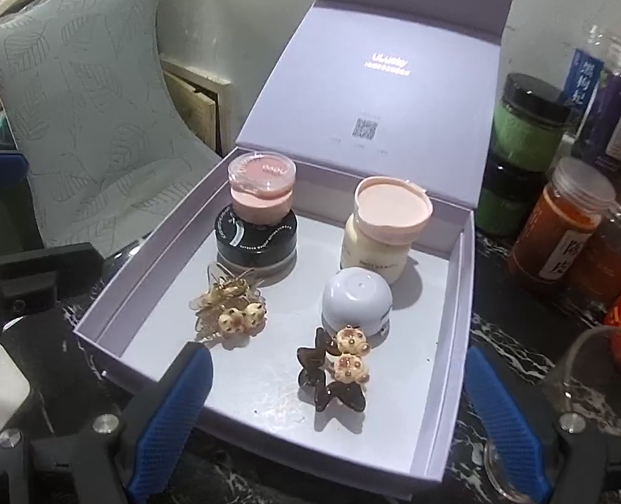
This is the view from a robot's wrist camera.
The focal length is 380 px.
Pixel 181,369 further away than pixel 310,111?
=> No.
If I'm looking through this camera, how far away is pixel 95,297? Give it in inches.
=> 11.1 inches.
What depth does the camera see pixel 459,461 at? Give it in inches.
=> 8.2 inches.
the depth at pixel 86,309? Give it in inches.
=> 10.7 inches.
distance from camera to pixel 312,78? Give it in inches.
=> 13.6 inches.
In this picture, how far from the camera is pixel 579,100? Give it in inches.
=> 11.5 inches.
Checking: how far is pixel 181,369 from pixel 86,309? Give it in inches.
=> 9.1 inches.
